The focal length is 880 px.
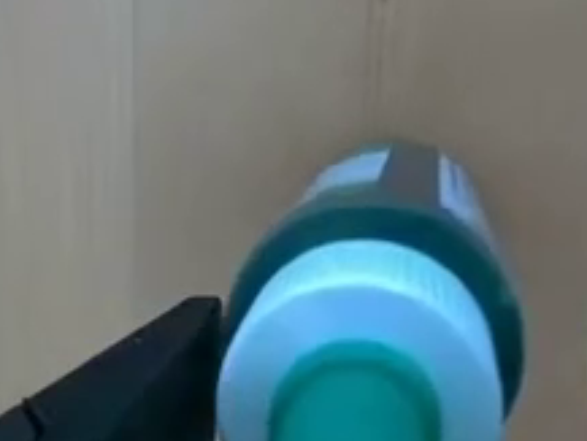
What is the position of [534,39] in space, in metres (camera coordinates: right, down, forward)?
(0.046, -0.034, 0.163)

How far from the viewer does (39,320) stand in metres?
0.187

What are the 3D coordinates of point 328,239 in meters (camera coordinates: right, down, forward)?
(0.004, 0.002, 0.093)

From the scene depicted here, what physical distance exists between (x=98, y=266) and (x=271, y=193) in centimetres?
4.0

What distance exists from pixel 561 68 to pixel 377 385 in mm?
107

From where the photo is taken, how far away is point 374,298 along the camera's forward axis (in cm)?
7.9

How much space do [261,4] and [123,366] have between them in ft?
0.333

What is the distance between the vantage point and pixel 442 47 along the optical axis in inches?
6.53

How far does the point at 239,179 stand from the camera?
17.6 cm

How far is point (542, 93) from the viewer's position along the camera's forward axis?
16.5 cm

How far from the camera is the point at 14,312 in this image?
18.7cm

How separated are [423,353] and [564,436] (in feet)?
0.367

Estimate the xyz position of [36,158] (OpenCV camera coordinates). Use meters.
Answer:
(-0.052, -0.013, 0.180)

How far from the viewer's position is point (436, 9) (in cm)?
16.5

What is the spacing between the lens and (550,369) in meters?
0.174

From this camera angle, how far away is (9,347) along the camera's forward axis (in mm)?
189
